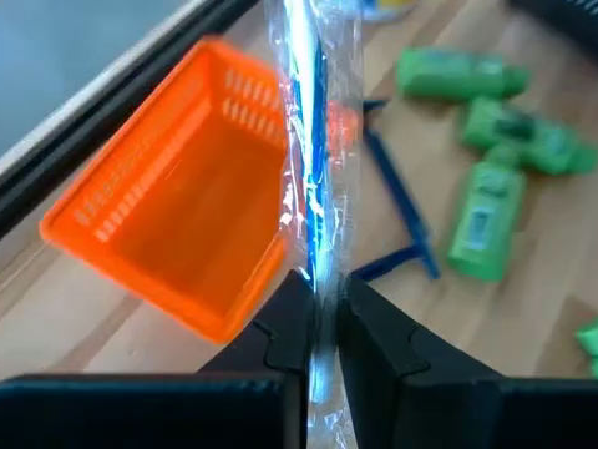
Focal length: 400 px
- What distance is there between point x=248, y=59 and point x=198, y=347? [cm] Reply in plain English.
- Measured point to point, point x=248, y=59 and point x=198, y=347 are 17.8 centimetres apart.
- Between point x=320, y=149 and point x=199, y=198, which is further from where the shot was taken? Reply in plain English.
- Depth comparison of point x=199, y=198 and point x=320, y=149: the farther is point x=199, y=198.
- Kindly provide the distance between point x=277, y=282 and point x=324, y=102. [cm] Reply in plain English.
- Straight-line distance, point x=277, y=282 to point x=324, y=102: 17.5 centimetres.
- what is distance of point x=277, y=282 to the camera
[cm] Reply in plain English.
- The distance between the lens and point x=277, y=282 is 26.0 centimetres.
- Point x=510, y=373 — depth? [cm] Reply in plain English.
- Point x=510, y=373 lies at roughly 25.8 centimetres from the camera.
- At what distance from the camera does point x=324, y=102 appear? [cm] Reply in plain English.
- Point x=324, y=102 is at a depth of 9.9 centimetres.
